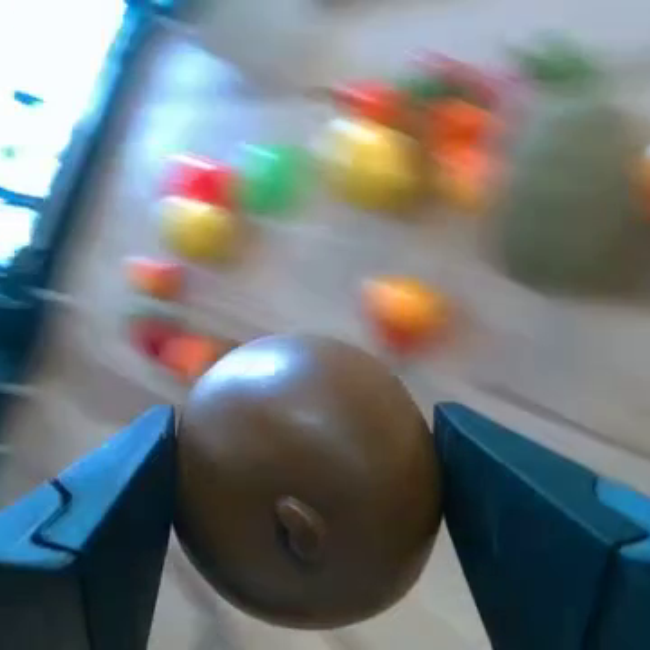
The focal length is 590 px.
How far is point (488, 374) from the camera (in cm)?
23.8
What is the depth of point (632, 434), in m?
0.193
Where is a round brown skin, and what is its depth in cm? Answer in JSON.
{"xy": [307, 457], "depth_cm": 8.7}
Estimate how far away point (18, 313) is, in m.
0.621
